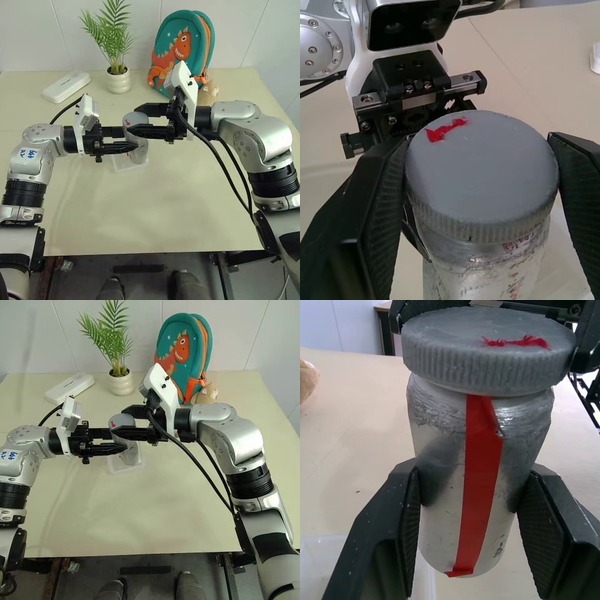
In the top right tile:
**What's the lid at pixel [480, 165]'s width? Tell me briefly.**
It measures about 4.5 centimeters.

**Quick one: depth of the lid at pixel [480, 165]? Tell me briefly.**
I'd estimate 9.1 centimeters.

